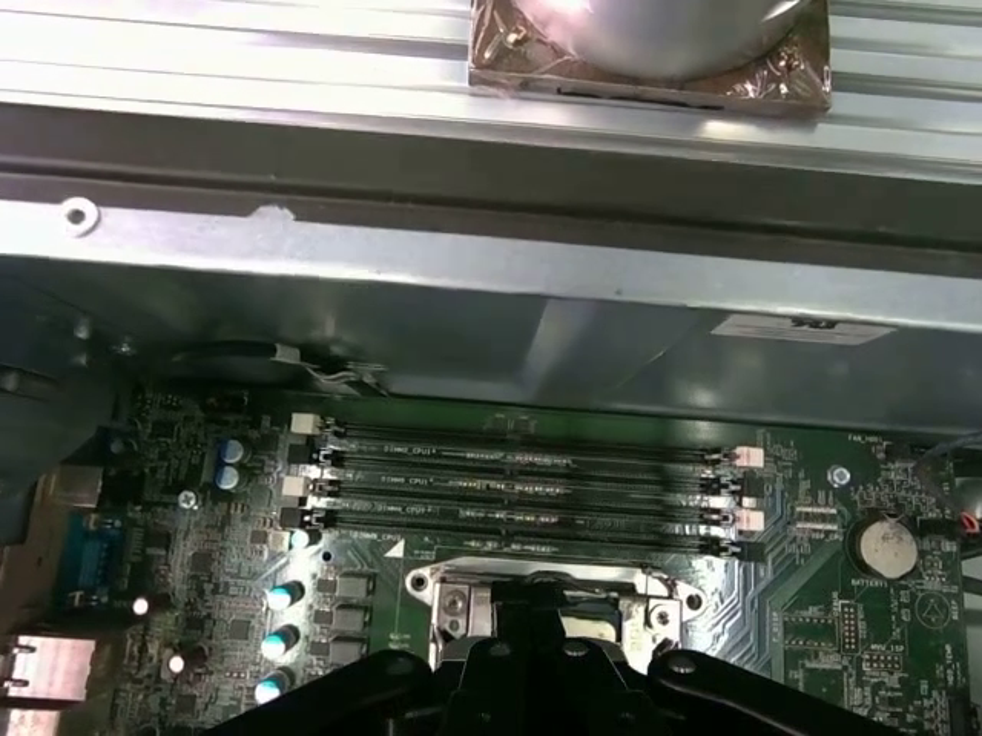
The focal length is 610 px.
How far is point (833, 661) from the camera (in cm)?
20.8
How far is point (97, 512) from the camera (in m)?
0.208
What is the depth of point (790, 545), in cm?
21.5
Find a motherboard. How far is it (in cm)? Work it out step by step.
Pixel: (292, 535)
Edges: (112, 561), (959, 559)
Size in pixels = sqrt((959 - 112)^2 + (561 - 559)^2) = 847 px
Real size ≈ 29.8 cm
Distance from the camera = focal length * real size / size in pixels = 610 * 29.8 / 847 = 21.5 cm
